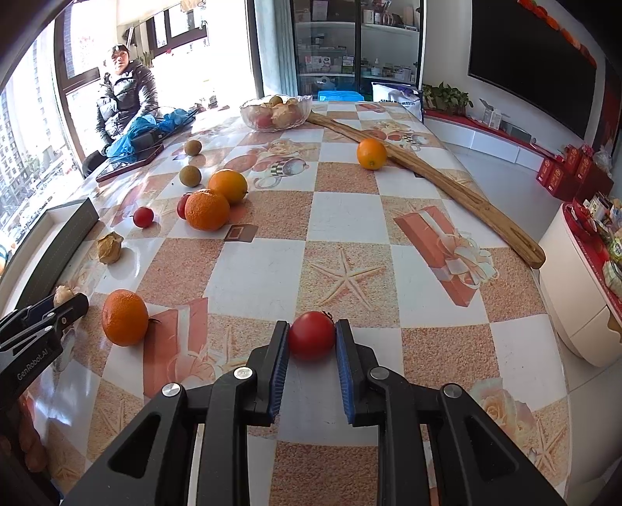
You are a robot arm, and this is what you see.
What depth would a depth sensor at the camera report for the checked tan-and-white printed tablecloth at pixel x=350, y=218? 19.1 cm
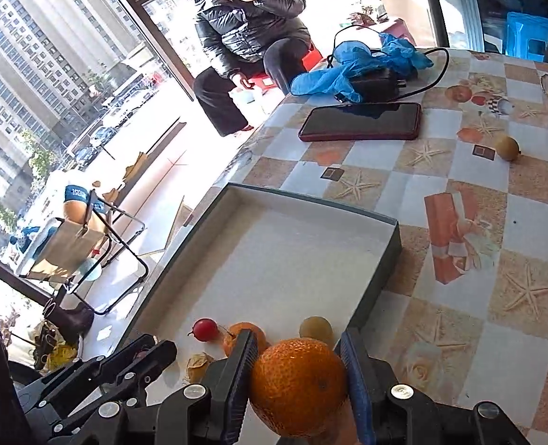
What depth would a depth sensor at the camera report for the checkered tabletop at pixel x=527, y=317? 14.5 cm
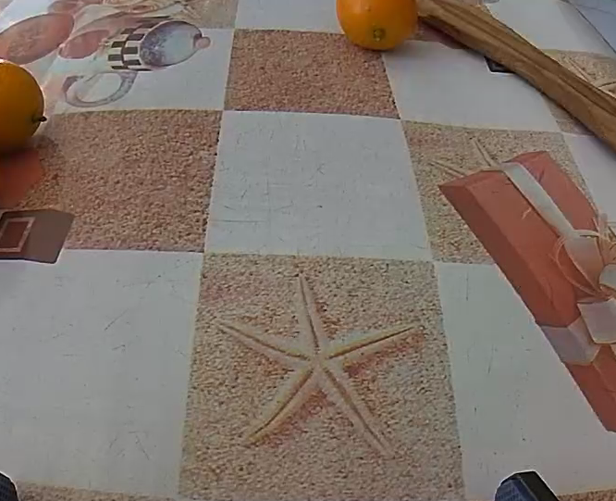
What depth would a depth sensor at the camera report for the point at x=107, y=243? 15.1 cm
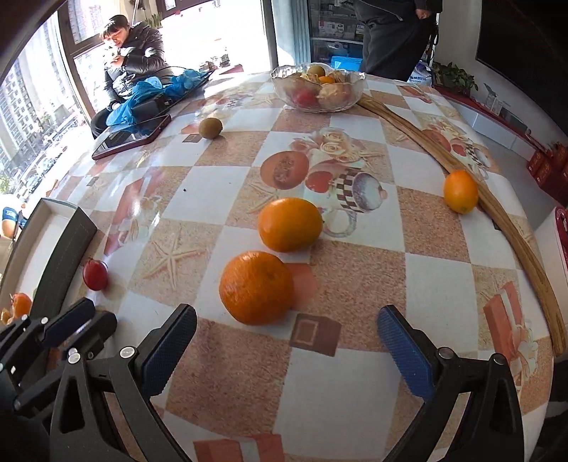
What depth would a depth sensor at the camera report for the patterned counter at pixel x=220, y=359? 10.6 cm
